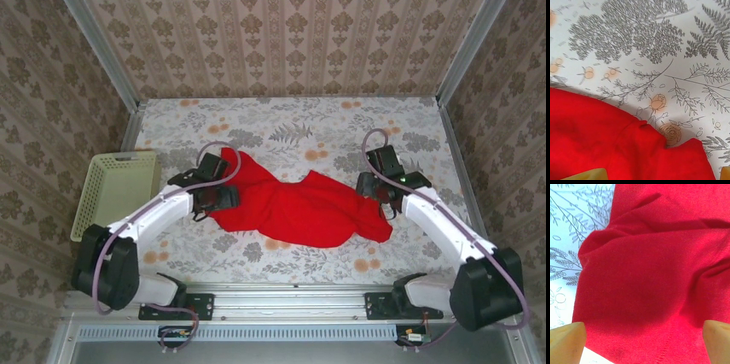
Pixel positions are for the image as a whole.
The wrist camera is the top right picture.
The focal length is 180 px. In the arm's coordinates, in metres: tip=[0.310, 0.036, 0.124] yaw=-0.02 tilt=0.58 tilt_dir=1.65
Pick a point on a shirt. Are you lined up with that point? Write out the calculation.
Shirt: pixel (584, 140)
Going straight down, the gripper lands at: (668, 155)
Error right in the image ≈ -0.090 m
Error up in the image ≈ 0.016 m
Image right, in the arm's axes = (cos(yaw), sin(yaw)) = (cos(-0.02), sin(-0.02)) = (1.000, -0.020)
Image up, in the arm's axes = (-sin(yaw), cos(yaw)) = (0.020, 1.000)
Move = error right × image right + error up × image up = -0.090 × (1.000, -0.020) + 0.016 × (0.020, 1.000) = (-0.090, 0.018) m
New position = tip + move = (0.310, 0.036) + (-0.090, 0.018) = (0.220, 0.054) m
Distance to move = √((-0.090)² + 0.018²) = 0.092 m
Lined up (within 0.02 m)? 0.092 ≥ 0.02, so no
